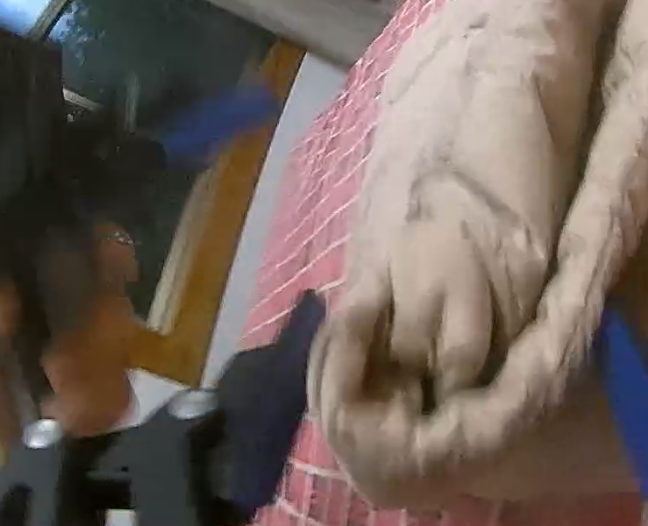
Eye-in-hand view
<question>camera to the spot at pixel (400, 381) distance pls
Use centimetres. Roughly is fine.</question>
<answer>11 centimetres</answer>
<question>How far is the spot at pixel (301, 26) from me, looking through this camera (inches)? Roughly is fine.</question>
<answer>87 inches</answer>
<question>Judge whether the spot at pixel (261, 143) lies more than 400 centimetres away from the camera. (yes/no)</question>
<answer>no</answer>
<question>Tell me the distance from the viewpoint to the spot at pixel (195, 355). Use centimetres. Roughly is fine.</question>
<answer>186 centimetres</answer>
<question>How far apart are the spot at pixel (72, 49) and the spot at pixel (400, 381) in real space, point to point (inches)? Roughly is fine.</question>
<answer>97 inches</answer>
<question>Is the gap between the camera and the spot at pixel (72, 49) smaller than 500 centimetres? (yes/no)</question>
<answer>yes</answer>
